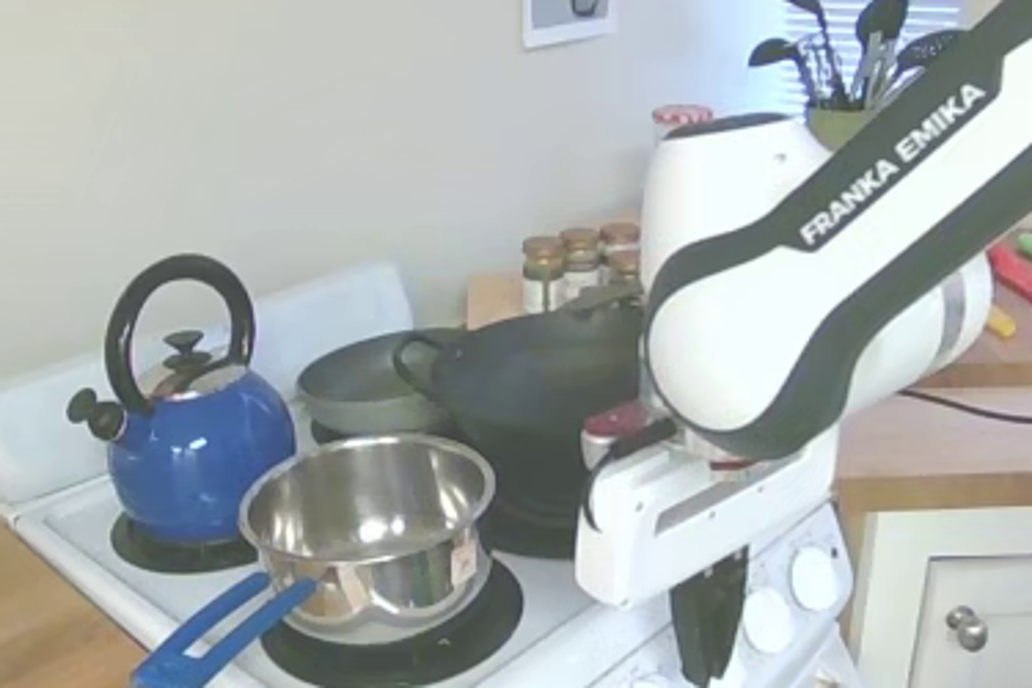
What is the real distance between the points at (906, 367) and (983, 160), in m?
0.13
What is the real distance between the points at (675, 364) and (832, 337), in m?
0.07
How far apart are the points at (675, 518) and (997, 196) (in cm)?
27.7
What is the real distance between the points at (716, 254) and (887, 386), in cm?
10.1
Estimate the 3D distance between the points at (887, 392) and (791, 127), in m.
0.14
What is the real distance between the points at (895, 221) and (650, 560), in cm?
25.8
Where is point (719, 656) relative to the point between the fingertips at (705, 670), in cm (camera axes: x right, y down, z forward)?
0.6, -1.2, -1.1
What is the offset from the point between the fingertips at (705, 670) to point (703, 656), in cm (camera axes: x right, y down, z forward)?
-0.7, -1.4, -1.9
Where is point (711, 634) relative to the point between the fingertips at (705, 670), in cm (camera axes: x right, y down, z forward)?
-0.4, -2.9, -2.7
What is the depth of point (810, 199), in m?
0.41
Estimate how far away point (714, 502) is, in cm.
61.4
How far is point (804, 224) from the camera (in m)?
0.42
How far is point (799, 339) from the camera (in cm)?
42.5
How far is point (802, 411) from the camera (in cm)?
43.9
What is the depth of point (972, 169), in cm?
37.1
